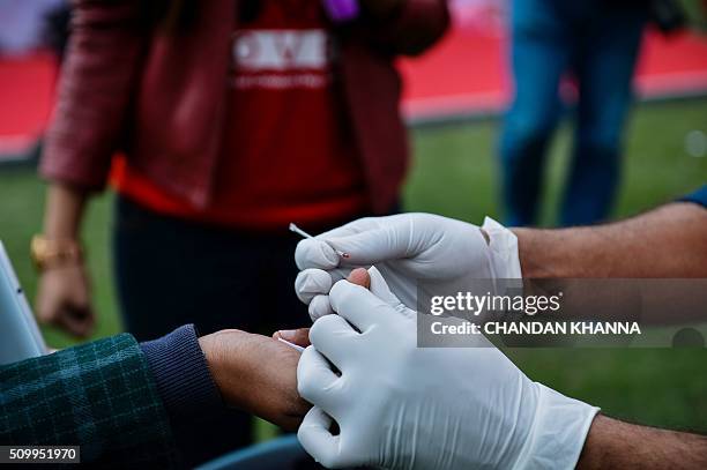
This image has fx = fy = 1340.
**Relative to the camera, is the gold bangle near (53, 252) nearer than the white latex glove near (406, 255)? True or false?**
false

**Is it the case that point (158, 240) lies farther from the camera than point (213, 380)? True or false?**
true

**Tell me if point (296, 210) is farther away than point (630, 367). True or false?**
false

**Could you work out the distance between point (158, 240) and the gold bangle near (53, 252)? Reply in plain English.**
Looks like 0.12 m.

